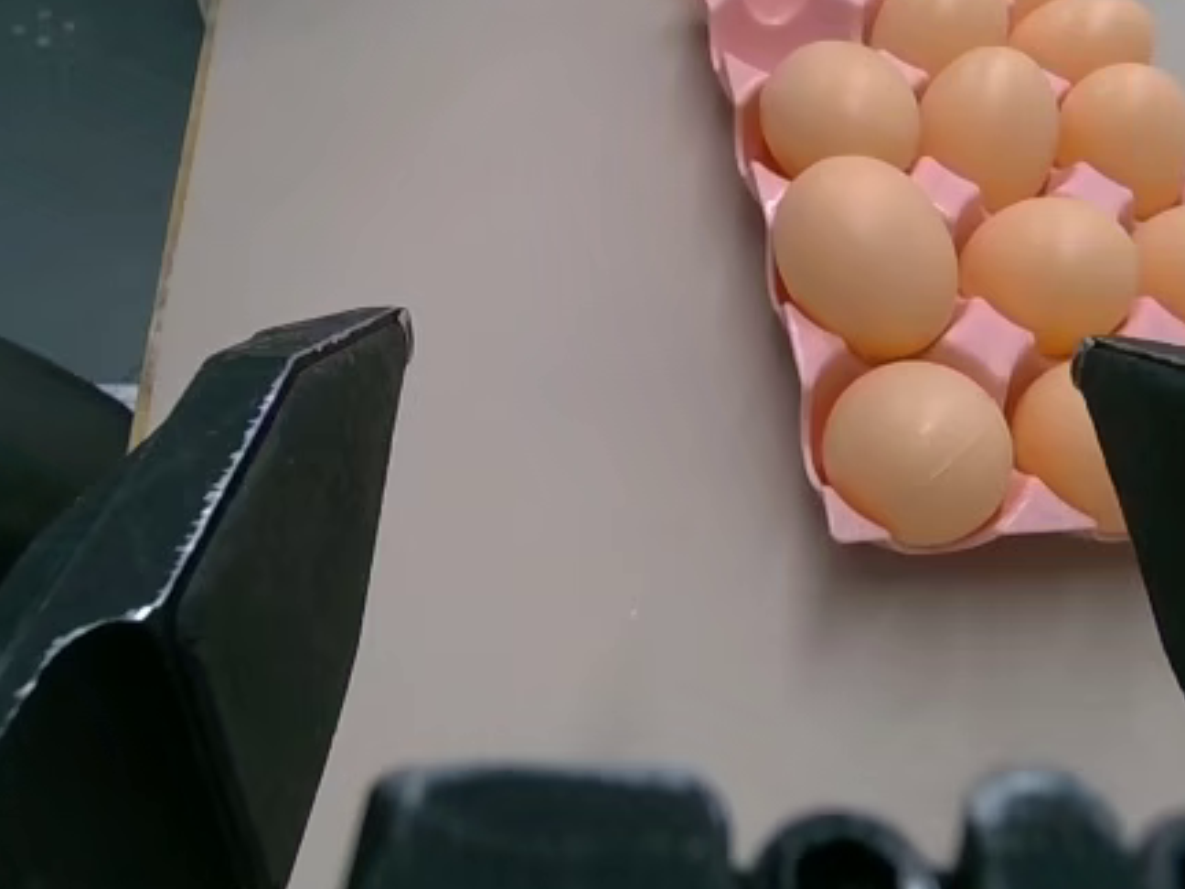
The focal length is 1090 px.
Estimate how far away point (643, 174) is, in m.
0.316
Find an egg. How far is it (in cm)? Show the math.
Position in the image: (917, 440)
Edges: (853, 384), (988, 519)
Apparent span = √((988 − 853)² + (519 − 384)²) = 191 px
Physical span ≈ 3.9 cm
Depth = focal length × physical span ÷ apparent span = 1090 × 3.9 ÷ 191 = 22.3 cm
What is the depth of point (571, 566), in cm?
23.0
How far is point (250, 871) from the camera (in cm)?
6.4
